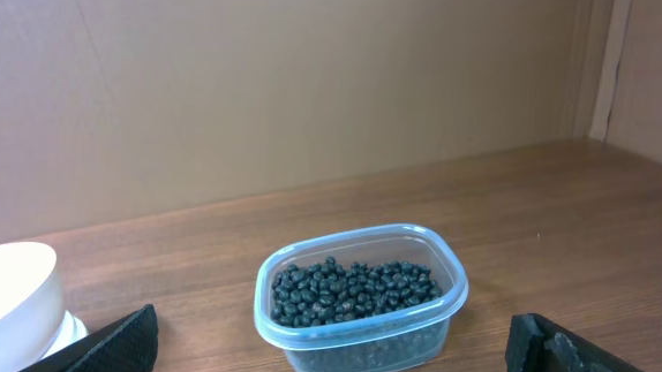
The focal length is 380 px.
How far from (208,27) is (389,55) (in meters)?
0.26

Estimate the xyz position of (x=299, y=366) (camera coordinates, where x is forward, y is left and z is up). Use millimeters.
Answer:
(276, 23, -135)

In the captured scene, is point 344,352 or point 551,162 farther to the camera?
point 551,162

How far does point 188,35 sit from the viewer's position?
0.53 m

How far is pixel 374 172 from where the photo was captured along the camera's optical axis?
64.4 centimetres

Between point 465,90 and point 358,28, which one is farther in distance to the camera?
point 465,90

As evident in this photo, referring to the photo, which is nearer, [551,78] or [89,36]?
[89,36]

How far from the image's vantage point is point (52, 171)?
22.95 inches

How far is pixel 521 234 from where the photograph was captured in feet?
1.39

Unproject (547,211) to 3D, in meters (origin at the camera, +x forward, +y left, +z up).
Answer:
(0.459, -0.271, -0.032)

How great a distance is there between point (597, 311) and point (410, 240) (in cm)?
17.0

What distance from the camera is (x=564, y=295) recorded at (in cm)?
33.2

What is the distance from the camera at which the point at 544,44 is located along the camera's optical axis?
1.922 feet

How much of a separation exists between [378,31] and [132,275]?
1.554 ft

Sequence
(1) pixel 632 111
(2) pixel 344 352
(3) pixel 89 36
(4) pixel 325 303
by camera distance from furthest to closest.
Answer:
(1) pixel 632 111, (3) pixel 89 36, (4) pixel 325 303, (2) pixel 344 352

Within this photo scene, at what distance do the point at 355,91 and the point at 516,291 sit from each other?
369 millimetres

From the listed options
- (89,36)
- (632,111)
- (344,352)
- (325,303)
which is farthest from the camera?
(632,111)

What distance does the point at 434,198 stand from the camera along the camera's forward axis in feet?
1.75

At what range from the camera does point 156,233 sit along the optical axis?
56.3cm

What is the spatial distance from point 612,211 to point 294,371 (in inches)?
16.19

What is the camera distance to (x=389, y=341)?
257 millimetres

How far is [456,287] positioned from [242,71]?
43.6cm

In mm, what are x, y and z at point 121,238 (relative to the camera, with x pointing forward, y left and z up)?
(565, 315, -80)
